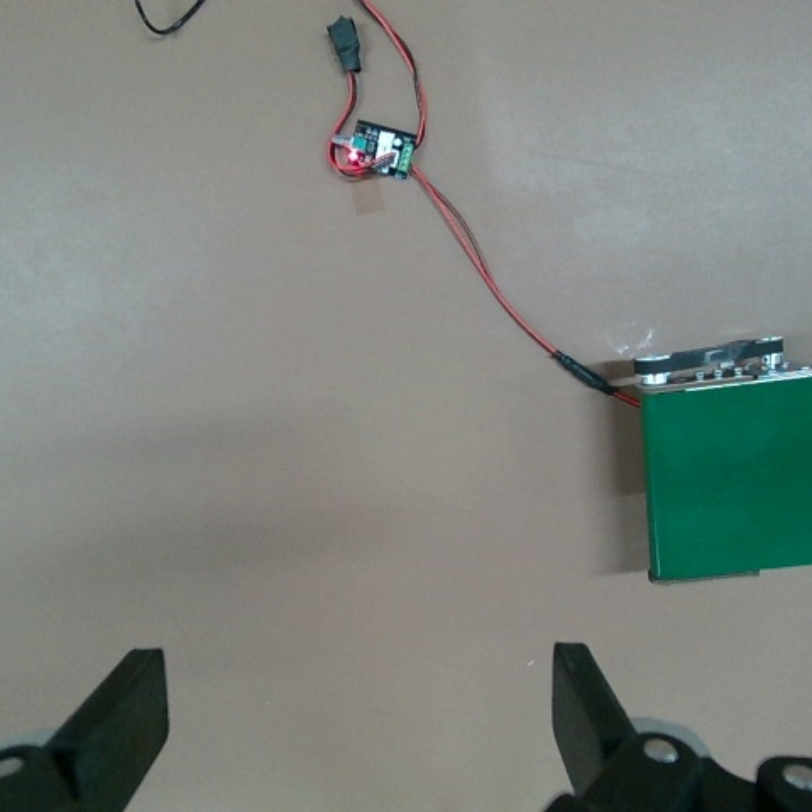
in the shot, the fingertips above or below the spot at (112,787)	above
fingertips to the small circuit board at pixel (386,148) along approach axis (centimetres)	37.4
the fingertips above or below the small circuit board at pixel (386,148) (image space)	below
